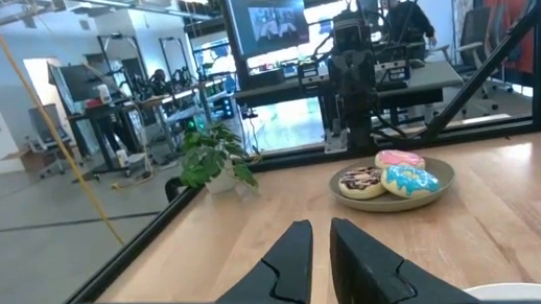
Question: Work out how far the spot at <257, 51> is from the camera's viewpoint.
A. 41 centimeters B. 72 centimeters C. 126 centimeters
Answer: C

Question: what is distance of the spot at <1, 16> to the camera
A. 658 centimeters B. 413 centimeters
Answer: B

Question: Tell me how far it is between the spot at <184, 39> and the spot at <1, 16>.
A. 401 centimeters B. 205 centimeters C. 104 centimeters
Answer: B

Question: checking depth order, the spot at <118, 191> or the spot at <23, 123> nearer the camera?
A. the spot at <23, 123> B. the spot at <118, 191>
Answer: B

